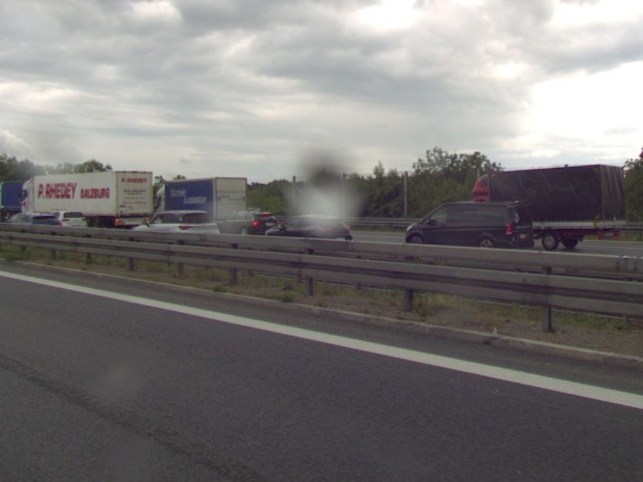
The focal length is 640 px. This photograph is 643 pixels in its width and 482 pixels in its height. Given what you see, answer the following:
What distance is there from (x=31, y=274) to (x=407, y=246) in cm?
946

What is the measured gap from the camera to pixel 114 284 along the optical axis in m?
12.4

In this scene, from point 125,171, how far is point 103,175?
2017 mm

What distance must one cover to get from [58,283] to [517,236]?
47.7 feet

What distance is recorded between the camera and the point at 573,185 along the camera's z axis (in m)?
23.5

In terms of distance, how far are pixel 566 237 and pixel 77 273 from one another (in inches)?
707

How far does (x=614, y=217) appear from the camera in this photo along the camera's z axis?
2250cm

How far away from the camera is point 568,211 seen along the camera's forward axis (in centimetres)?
2366

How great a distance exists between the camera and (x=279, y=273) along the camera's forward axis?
9.68 meters

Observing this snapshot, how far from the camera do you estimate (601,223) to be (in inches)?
897

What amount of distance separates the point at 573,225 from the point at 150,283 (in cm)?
1731

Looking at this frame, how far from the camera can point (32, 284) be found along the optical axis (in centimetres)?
1256

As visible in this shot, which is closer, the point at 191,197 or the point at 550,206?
the point at 550,206

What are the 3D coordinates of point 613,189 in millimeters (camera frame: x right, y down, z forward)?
(10744, -1822, 22414)

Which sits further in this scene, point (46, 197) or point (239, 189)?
point (46, 197)

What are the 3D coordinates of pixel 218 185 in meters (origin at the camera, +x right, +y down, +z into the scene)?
(-6.53, -3.55, 42.61)

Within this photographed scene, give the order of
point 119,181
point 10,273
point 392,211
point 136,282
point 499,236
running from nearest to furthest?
point 136,282
point 10,273
point 499,236
point 119,181
point 392,211

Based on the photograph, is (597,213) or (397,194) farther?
(397,194)

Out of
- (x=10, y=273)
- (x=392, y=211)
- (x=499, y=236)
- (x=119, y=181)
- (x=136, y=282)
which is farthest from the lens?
(x=392, y=211)

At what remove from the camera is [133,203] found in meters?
43.9

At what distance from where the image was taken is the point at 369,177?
59.4m

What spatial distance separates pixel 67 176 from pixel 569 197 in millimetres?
37114

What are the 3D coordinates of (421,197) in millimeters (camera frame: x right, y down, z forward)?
(6878, -2875, 43009)
